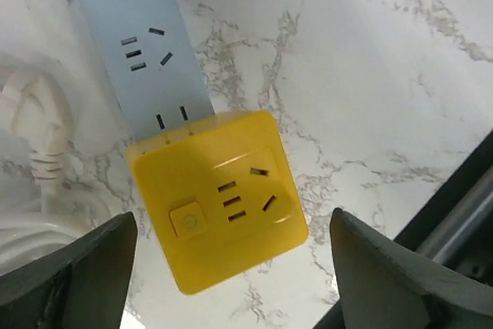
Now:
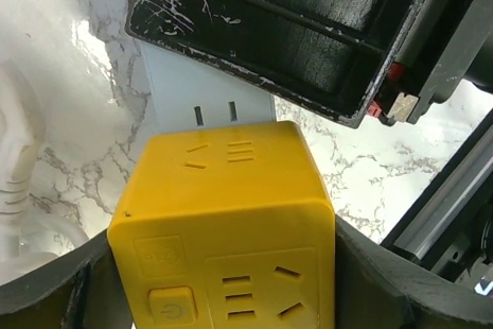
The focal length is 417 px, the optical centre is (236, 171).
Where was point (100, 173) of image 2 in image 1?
[108, 162]
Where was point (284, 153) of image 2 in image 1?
[214, 122]
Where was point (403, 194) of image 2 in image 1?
[403, 202]
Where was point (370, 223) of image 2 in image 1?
hidden
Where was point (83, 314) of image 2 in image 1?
on the gripper
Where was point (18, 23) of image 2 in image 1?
[51, 53]
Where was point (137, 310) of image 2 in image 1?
moved
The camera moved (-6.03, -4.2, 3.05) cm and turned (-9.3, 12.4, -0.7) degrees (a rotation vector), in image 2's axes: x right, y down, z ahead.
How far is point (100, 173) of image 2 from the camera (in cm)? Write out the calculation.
Same point in image 1: (108, 162)
Lens distortion: small
With the camera's turn undone = (108, 162) rotated by (9.3, -12.4, 0.7) degrees = (-3, 86)
Disparity in x = -3 - 100 = -103 px
Pixels from centre = -3 - 236 = -239 px
Depth = (focal length * move right - pixels from centre * move ahead) / disparity = (417 * (-6.03) - (-239) * 3.05) / (-103) = (-2514.51 - (-728.95)) / (-103) = -1785.56 / (-103) = 17.3 cm
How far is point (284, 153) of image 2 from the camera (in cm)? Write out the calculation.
Same point in image 1: (214, 122)
Lens distortion: small
With the camera's turn undone = (214, 122) rotated by (9.3, -12.4, 0.7) degrees = (119, 47)
Disparity in x = 119 - 284 = -165 px
Pixels from centre = 119 - 236 = -117 px
Depth = (focal length * move right - pixels from centre * move ahead) / disparity = (417 * (-6.03) - (-117) * 3.05) / (-165) = (-2514.51 - (-356.85)) / (-165) = -2157.66 / (-165) = 13.1 cm
